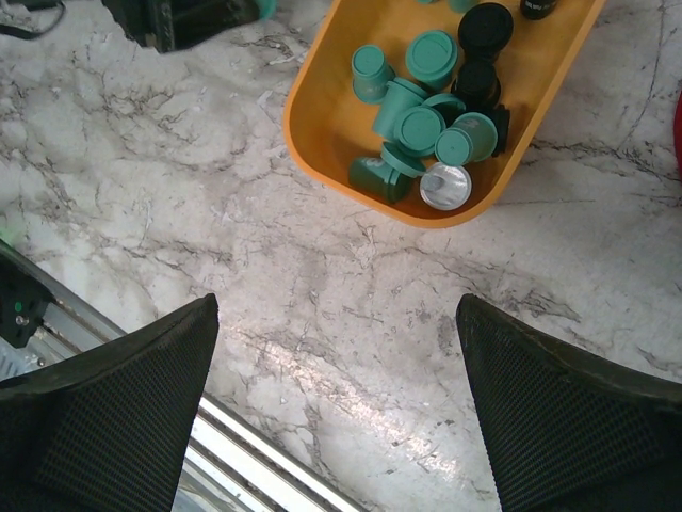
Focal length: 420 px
Query: Could you estimate how far the point at (450, 310) is from the camera?
[A] 56.8cm
[B] 32.4cm
[C] 99.4cm
Result: B
Query: what depth is the point at (597, 432) at
[A] 10.3cm
[B] 6.9cm
Result: B
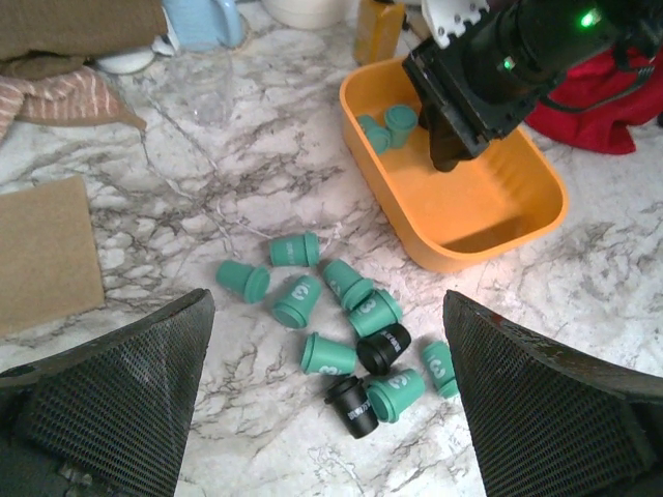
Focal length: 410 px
Query: Could you estimate how far the point at (310, 33) is from the camera?
[A] 114.8cm
[B] 55.3cm
[C] 12.8cm
[D] 26.6cm
Result: B
Query: what depth is the point at (548, 364) at
[A] 8.1cm
[B] 2.1cm
[C] 4.1cm
[D] 1.0cm
Result: A
